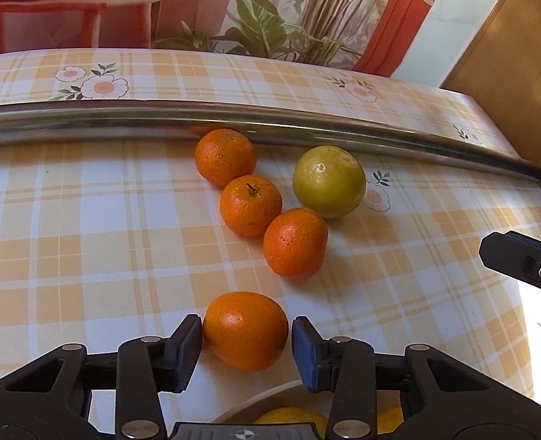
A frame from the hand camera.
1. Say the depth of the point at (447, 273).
250 millimetres
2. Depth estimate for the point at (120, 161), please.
208 millimetres
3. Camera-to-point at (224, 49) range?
621 millimetres
